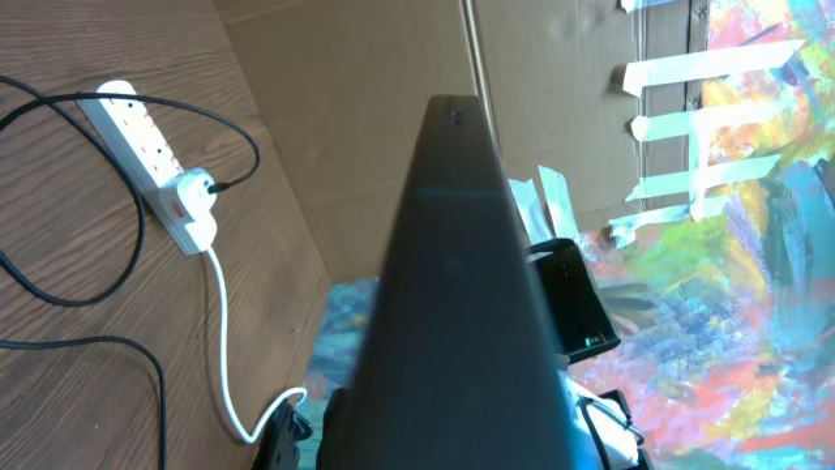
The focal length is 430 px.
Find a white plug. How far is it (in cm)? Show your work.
Location: (172, 188)
Endpoints: (115, 100), (213, 238)
Size in pixels = √((213 - 115)² + (238 - 100)²) = 169 px
Actual size ≈ 18.4 cm
Depth = focal length × actual size / size in pixels = 430 × 18.4 / 169 = 46.8 cm
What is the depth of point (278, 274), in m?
0.76
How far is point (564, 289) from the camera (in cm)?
22.7
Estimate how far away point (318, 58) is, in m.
0.80
